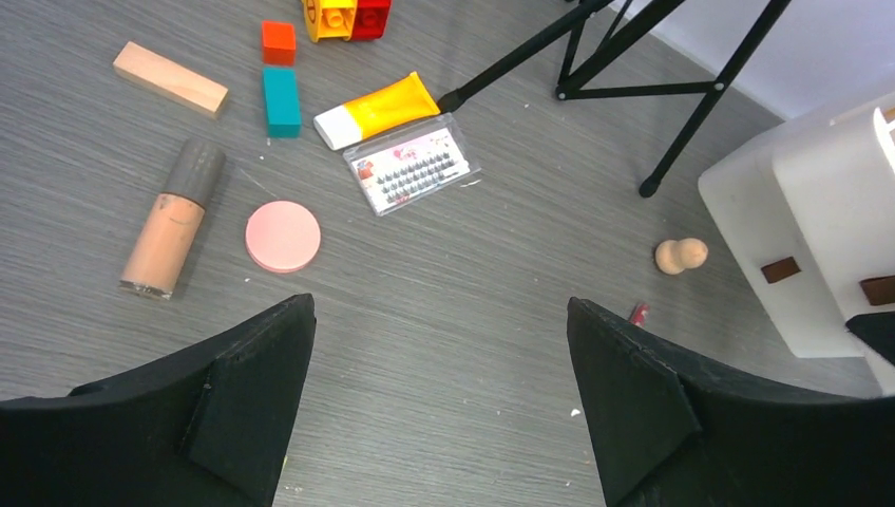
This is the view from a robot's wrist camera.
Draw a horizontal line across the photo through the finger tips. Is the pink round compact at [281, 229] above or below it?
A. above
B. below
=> A. above
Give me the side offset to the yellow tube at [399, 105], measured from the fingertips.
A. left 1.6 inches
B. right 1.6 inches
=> A. left 1.6 inches
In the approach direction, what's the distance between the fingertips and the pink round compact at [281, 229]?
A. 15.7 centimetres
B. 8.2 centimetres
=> A. 15.7 centimetres
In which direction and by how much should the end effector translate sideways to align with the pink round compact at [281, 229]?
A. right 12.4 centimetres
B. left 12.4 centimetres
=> B. left 12.4 centimetres
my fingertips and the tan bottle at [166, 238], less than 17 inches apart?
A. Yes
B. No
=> A. Yes
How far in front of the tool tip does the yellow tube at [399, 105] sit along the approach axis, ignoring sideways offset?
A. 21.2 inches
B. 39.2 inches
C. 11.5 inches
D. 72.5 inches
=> C. 11.5 inches
